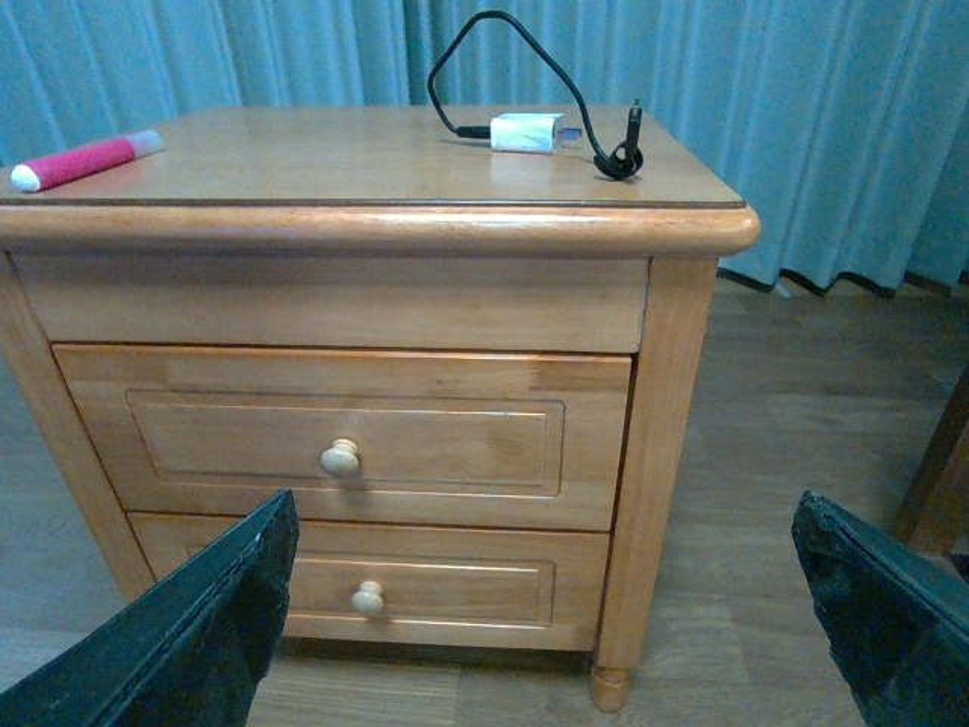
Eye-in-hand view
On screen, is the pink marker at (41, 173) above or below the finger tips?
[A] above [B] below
[A]
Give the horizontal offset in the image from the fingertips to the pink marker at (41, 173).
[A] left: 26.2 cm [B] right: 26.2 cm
[A]
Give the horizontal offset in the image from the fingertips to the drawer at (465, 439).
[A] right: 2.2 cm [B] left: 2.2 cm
[B]
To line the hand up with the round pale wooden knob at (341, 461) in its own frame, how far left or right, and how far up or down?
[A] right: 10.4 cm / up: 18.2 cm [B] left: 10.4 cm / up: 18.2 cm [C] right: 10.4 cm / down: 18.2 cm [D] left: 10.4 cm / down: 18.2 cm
[D]
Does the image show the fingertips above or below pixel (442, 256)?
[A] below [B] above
[A]
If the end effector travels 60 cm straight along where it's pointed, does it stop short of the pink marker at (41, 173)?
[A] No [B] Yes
[A]
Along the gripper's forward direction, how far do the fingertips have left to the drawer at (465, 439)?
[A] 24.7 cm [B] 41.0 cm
[A]
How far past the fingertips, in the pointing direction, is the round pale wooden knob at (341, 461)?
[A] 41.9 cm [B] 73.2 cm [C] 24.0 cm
[C]
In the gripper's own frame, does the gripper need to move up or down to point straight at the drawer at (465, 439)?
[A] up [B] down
[B]
